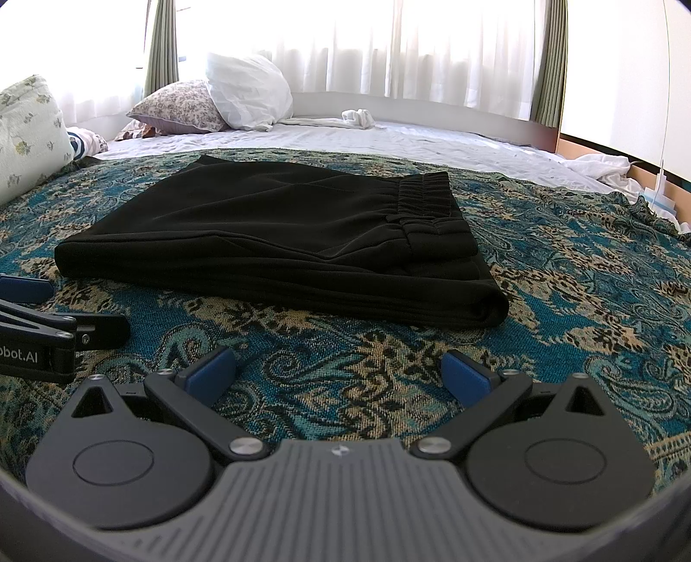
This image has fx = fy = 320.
| depth reading for the point at (264, 314) (millimetres) | 173 |
| straight-line distance the point at (264, 314) to the point at (165, 215) (millimetres) | 151 |
| lens-to-point at (185, 46) distance (millimetres) | 1389 |
| the point at (328, 43) compared to the point at (165, 215), nearer | point at (165, 215) |
| range to the point at (231, 441) (millimetres) | 57 |
| which farther the point at (543, 57) vs the point at (476, 181) | point at (543, 57) |
| spatial distance the point at (185, 46) to the point at (231, 441) (millimetres) | 2118 |
